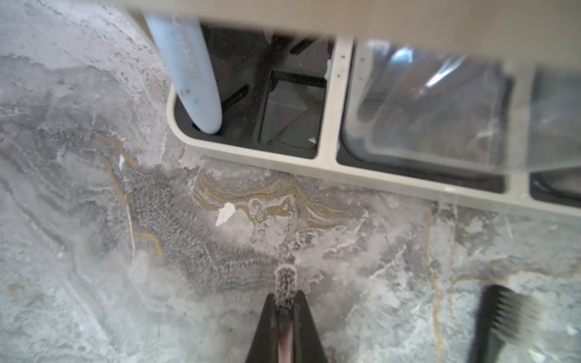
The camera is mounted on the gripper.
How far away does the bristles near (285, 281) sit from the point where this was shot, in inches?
3.8in.
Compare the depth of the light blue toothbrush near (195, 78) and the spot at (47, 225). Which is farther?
The spot at (47, 225).
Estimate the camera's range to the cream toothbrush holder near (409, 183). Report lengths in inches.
3.3in.
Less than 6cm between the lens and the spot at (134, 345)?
No.
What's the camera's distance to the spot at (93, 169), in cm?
10.5cm.
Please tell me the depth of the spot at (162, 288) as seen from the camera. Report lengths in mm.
99mm.
